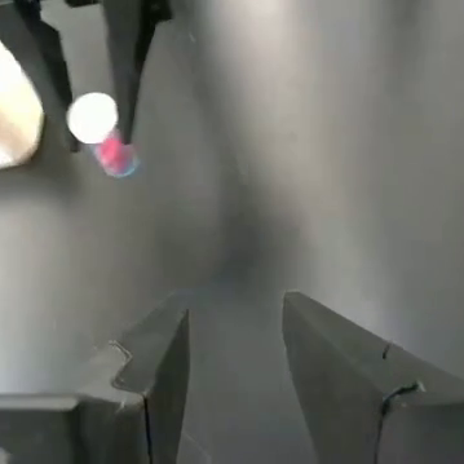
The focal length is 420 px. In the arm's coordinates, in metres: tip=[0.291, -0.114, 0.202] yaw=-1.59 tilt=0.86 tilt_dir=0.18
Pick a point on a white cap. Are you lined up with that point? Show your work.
White cap: at (91, 114)
Going straight down, the gripper lands at: (284, 398)
Gap right in the picture ~ -0.079 m
Gap up in the picture ~ 0.125 m
Picture right, in the arm's axes = (cos(yaw), sin(yaw)) = (cos(-1.59), sin(-1.59)) = (-0.019, -1.000)
Picture up, in the arm's axes = (-sin(yaw), cos(yaw)) = (1.000, -0.019)
Move = gap right * picture right + gap up * picture up = -0.079 * (-0.019, -1.000) + 0.125 * (1.000, -0.019) = (0.127, 0.077) m
Goal = tip + move = (0.291, -0.114) + (0.127, 0.077) = (0.418, -0.037) m
Length of the move = sqrt(0.127**2 + 0.077**2) = 0.149 m
Lined up (within 0.02 m)? 0.149 >= 0.02, so no
